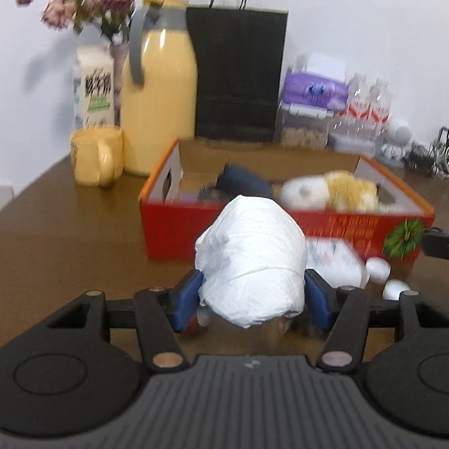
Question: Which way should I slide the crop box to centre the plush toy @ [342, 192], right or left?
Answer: right

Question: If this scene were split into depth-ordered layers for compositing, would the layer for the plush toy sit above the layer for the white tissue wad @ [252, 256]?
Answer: no

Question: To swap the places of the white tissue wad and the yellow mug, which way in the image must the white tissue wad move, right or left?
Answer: left

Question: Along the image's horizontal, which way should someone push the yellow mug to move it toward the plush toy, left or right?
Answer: right

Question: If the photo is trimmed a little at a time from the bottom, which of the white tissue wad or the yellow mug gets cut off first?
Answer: the white tissue wad

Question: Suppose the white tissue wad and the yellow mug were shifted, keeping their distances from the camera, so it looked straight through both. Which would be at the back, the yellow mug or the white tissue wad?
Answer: the yellow mug

